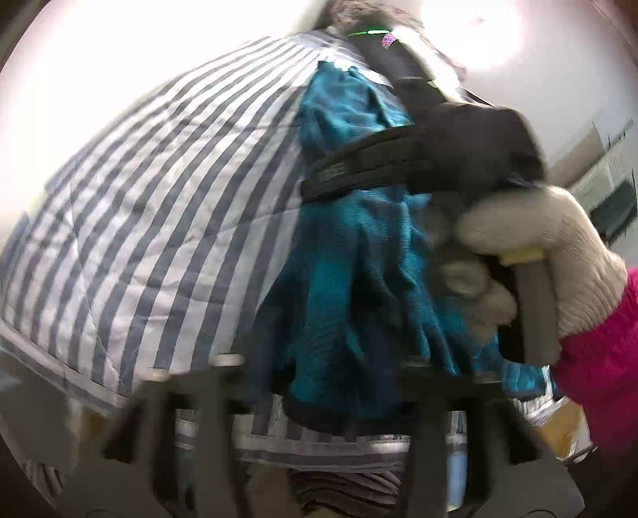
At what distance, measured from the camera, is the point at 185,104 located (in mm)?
222

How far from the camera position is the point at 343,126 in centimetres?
28.2

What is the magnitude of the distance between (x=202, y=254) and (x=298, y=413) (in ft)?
0.42

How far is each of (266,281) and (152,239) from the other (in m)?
0.09

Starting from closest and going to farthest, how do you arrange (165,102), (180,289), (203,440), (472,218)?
(203,440) < (472,218) < (180,289) < (165,102)

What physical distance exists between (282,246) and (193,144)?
0.14 m

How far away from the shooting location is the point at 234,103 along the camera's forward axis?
0.26 metres

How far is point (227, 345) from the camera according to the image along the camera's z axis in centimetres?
14.4

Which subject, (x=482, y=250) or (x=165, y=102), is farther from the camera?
(x=165, y=102)

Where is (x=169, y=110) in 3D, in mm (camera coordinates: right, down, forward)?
(-170, -165, 206)

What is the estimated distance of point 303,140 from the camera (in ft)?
0.88

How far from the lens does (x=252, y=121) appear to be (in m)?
0.25

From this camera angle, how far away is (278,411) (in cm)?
13.5

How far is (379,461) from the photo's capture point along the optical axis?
0.14 m

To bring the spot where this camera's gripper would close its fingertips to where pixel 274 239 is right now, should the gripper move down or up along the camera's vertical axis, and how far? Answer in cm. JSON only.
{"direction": "up", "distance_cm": 4.8}

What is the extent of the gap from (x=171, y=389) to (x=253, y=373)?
3.0 cm

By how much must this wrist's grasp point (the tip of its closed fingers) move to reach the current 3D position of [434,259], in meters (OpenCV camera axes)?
(0.071, -0.032, 0.008)

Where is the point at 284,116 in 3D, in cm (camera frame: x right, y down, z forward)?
(-4.4, -17.9, 28.0)

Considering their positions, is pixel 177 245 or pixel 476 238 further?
pixel 177 245

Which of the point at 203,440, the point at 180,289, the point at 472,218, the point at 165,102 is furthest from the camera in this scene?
the point at 165,102

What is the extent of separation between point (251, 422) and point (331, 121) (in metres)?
0.32

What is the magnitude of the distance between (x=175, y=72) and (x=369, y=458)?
1.583 feet

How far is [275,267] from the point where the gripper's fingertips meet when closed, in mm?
69

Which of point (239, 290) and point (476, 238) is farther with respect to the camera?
point (239, 290)

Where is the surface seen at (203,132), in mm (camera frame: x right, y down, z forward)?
(-120, -128, 214)

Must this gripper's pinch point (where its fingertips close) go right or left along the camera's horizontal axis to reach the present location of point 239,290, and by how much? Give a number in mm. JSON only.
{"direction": "left", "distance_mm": 56}

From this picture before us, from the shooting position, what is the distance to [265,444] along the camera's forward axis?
0.12m
